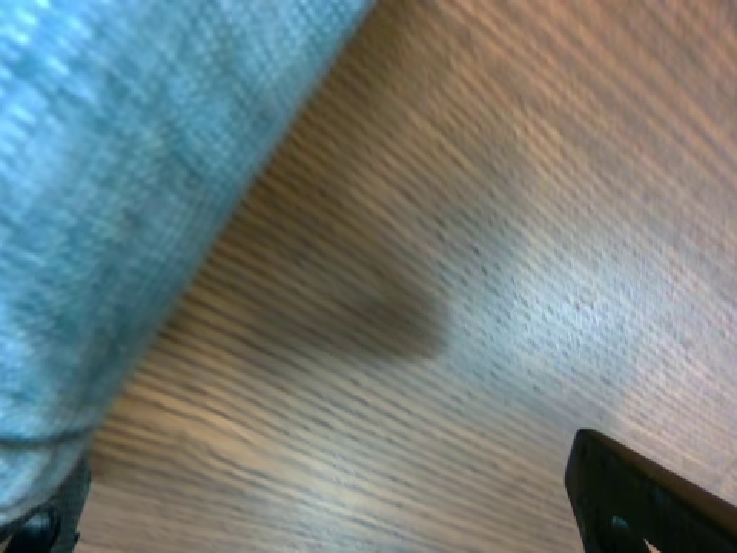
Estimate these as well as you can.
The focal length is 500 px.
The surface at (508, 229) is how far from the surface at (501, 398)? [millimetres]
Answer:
45 mm
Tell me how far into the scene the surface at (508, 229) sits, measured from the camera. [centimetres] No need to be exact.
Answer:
11 cm
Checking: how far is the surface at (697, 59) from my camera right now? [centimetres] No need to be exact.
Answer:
11 cm
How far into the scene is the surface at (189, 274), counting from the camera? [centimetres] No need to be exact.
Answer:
9 cm
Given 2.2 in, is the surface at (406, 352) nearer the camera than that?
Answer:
No
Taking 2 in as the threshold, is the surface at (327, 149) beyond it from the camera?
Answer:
Yes
